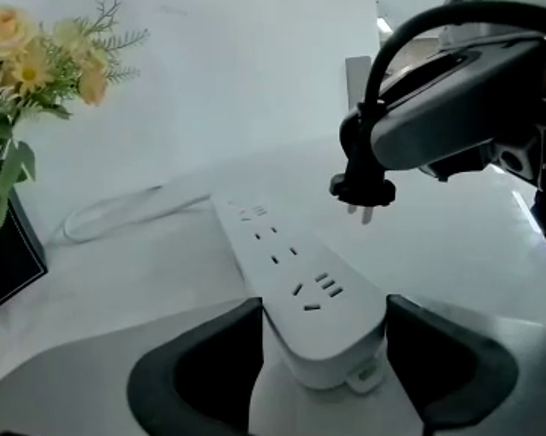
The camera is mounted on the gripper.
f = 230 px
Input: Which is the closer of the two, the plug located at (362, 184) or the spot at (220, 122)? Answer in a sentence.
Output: The plug located at (362, 184) is closest.
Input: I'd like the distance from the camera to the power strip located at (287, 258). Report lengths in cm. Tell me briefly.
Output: 12.1 cm, roughly.
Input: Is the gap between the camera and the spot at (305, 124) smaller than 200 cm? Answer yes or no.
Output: yes
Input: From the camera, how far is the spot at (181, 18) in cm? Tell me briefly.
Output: 35.9 cm.
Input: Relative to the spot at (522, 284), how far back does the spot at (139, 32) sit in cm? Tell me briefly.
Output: 20.8 cm behind.
